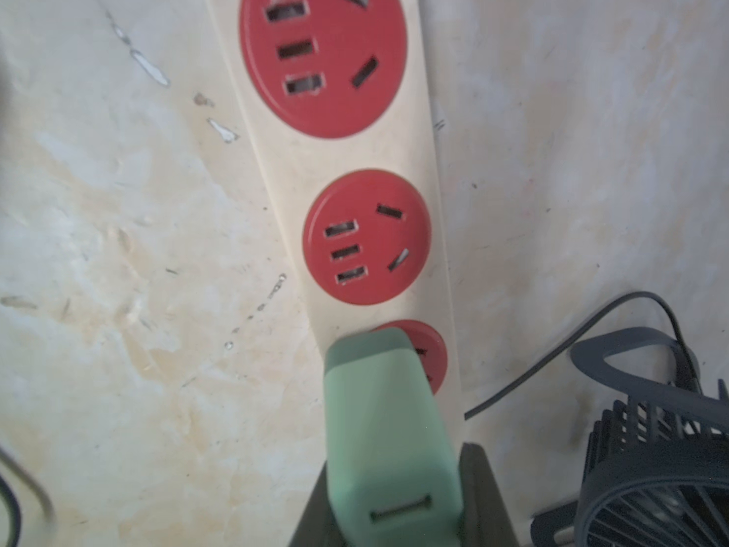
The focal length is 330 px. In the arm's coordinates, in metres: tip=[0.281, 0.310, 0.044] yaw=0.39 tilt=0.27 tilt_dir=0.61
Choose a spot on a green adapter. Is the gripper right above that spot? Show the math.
Green adapter: pixel (385, 426)
Where the gripper would land: (348, 365)
Error right in the picture ~ -0.002 m
Error up in the picture ~ 0.029 m, ignoring height (the point only appears below the landing spot because of the viewpoint)
Picture right, in the arm's axes = (cos(yaw), sin(yaw)) = (cos(0.39), sin(0.39)) = (0.925, 0.380)
Picture up, in the arm's axes = (-sin(yaw), cos(yaw)) = (-0.380, 0.925)
Move = error right * picture right + error up * picture up = -0.002 * (0.925, 0.380) + 0.029 * (-0.380, 0.925) = (-0.013, 0.026) m
New position = tip + move = (0.281, 0.310) + (-0.013, 0.026) = (0.268, 0.336) m
Length of the move = sqrt((-0.013)**2 + 0.026**2) = 0.029 m
Lined up (within 0.02 m)? 0.029 >= 0.02, so no
